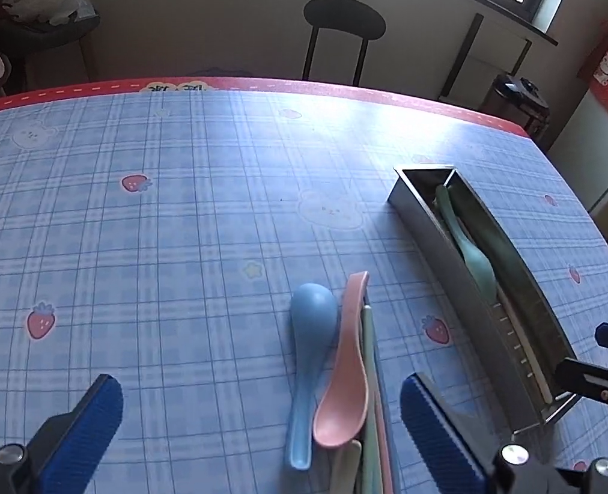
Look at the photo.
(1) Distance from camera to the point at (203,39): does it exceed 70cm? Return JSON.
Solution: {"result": true}
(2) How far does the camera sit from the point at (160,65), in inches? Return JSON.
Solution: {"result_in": 41.7}
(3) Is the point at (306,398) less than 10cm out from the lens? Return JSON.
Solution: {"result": false}
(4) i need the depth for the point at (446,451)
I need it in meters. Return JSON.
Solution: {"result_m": 0.076}
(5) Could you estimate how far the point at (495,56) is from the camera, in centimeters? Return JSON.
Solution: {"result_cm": 135.5}
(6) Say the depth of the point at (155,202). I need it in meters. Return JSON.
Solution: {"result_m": 0.319}
